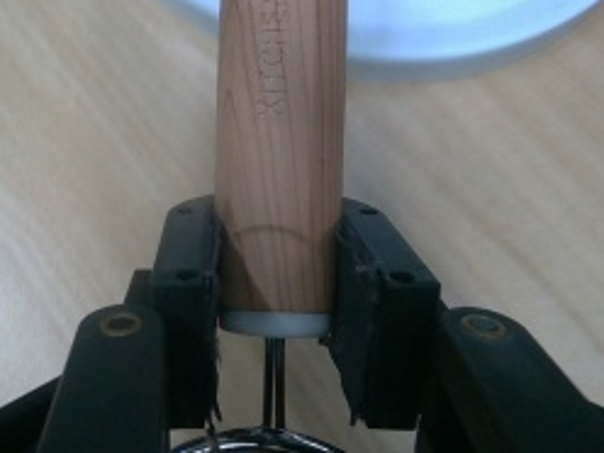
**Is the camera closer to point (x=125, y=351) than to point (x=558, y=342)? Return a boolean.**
True

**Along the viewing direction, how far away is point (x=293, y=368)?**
Its depth is about 0.144 meters.

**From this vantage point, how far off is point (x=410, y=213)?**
0.162 meters, roughly.

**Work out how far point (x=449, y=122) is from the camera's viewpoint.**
Roughly 0.172 meters from the viewpoint.

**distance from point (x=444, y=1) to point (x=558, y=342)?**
approx 0.107 meters

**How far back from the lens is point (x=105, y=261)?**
About 0.142 meters.

